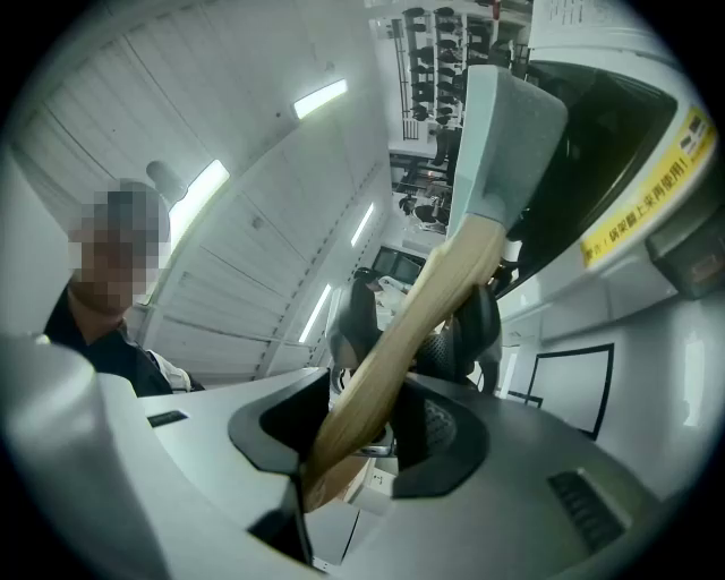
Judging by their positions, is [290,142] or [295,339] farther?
[295,339]

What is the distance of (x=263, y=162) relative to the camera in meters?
1.383

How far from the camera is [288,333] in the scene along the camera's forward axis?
2.796 meters

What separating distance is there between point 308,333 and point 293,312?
30.04 inches

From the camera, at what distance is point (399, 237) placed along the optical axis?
15.039ft

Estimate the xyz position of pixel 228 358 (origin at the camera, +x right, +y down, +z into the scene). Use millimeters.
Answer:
(-1918, 1004, 1955)

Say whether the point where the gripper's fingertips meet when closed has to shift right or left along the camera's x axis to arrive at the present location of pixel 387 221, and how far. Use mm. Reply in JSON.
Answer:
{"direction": "right", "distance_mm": 712}

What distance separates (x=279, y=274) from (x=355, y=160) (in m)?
2.723

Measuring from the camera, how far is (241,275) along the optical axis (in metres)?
1.874

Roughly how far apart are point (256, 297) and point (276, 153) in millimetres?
1840

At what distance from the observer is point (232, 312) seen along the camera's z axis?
1887mm

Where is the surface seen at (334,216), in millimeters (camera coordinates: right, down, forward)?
(-570, -1404, 3218)

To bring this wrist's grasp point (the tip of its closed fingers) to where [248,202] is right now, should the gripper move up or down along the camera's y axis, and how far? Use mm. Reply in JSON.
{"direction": "up", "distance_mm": 1033}

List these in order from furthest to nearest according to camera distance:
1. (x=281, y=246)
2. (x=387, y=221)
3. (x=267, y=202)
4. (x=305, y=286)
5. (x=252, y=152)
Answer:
(x=387, y=221), (x=305, y=286), (x=281, y=246), (x=267, y=202), (x=252, y=152)

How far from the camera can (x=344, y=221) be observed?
336.4 centimetres

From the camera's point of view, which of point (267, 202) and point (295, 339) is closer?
point (267, 202)

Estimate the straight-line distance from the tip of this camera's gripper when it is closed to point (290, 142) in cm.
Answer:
238.3

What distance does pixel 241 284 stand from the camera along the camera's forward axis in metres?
1.909

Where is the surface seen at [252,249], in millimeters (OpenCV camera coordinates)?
(-1392, -476, 1893)

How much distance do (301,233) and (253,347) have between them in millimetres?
1971

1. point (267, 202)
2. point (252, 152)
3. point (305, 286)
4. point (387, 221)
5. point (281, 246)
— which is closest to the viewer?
point (252, 152)

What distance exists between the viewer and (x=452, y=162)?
1376mm

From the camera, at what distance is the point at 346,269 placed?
400.4cm

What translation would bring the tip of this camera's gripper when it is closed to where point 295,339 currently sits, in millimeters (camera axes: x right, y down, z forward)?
(-1279, 915, 2913)

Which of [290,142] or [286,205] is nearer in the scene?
[290,142]

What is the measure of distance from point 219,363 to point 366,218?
375.4 cm

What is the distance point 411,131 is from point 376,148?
2.668 meters
